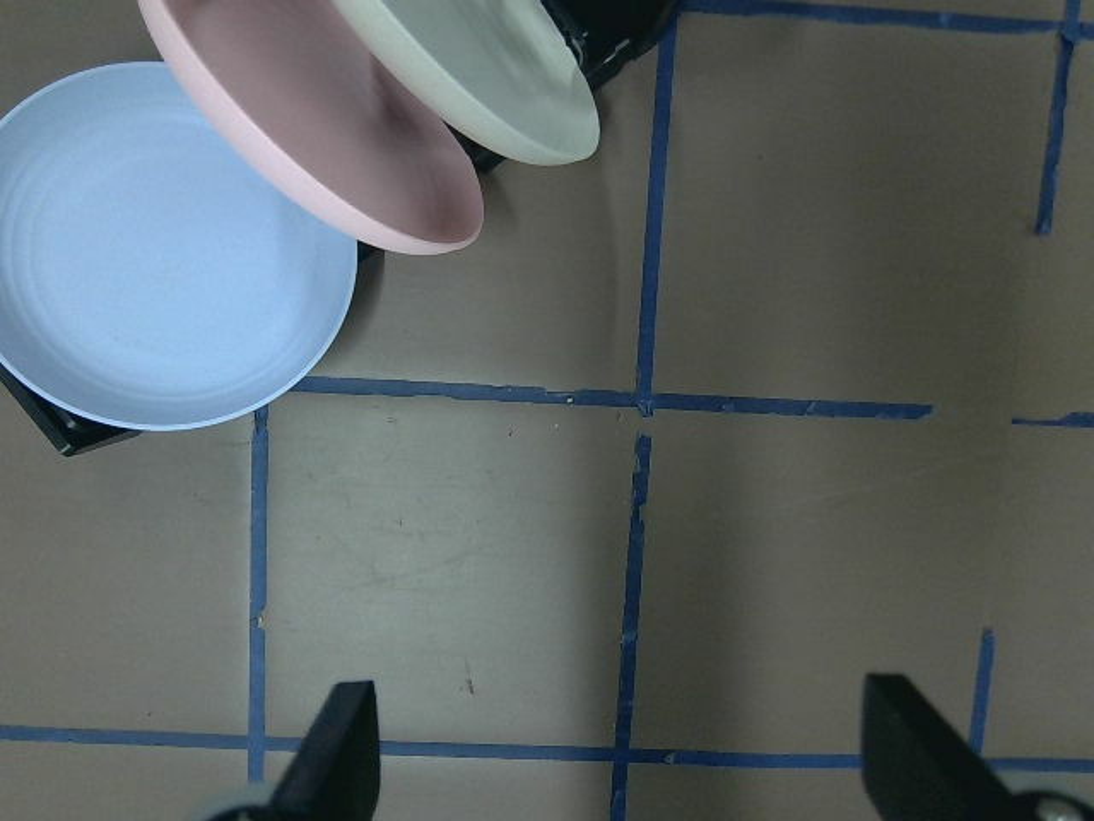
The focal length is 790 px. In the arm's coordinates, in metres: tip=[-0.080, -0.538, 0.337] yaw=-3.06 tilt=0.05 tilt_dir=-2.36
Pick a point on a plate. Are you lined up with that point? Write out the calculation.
Plate: pixel (173, 291)
Spot straight below the gripper: (554, 459)
Offset right in the picture ≈ -0.224 m
Offset up in the picture ≈ 0.110 m
Picture right, in the arm's axes = (cos(yaw), sin(yaw)) = (cos(-3.06), sin(-3.06)) = (-0.997, -0.082)
Picture up, in the arm's axes = (-sin(yaw), cos(yaw)) = (0.082, -0.997)
Move = offset right · picture right + offset up · picture up = -0.224 · (-0.997, -0.082) + 0.110 · (0.082, -0.997) = (0.232, -0.091) m
Target = tip + move = (-0.080, -0.538) + (0.232, -0.091) = (0.152, -0.629) m
Length of the move = √(0.232² + (-0.091)²) = 0.249 m
Lined up (within 0.02 m)? 0.249 ≥ 0.02, so no
